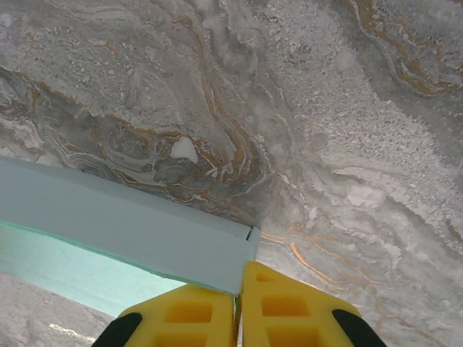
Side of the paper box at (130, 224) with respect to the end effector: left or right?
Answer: Left.
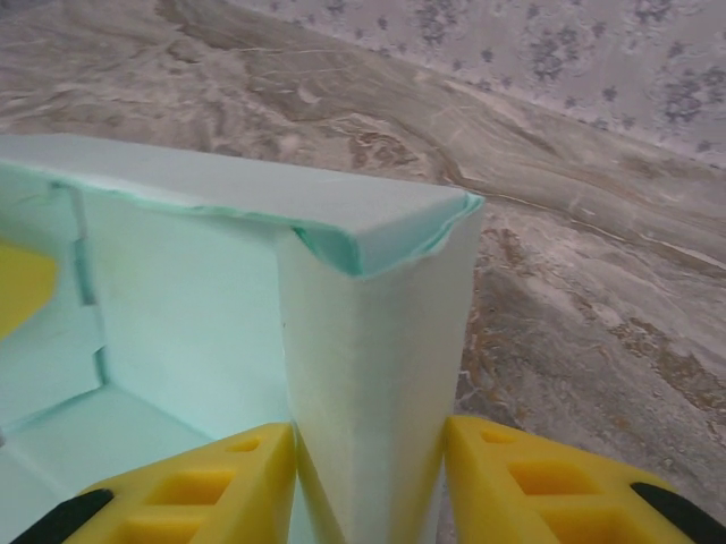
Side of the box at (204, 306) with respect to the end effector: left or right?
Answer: Left.
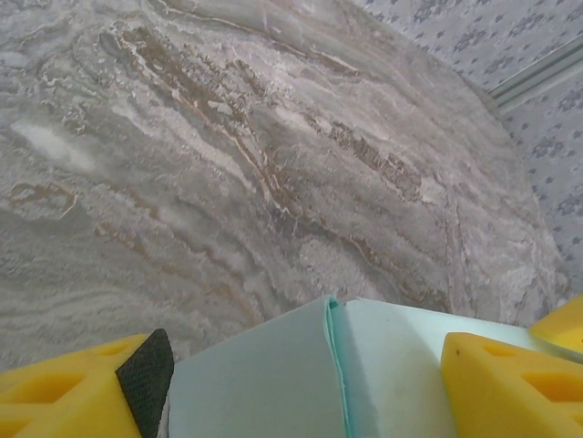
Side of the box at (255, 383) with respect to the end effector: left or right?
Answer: Left.
